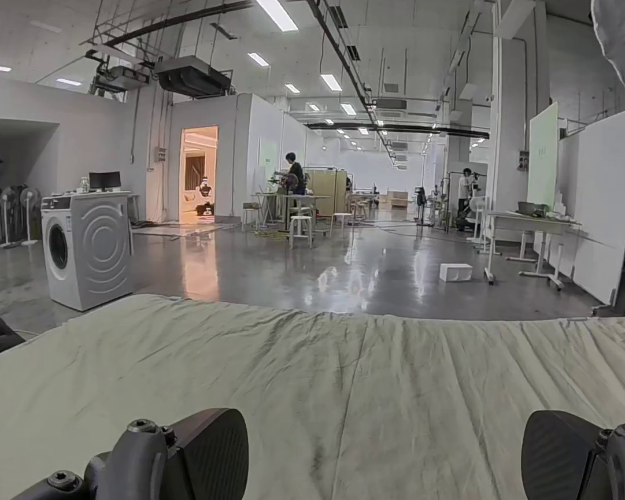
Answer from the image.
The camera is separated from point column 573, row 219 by 282 centimetres.
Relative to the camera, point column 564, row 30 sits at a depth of 443 centimetres.
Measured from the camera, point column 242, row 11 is 557 centimetres away.
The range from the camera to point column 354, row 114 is 767 centimetres.
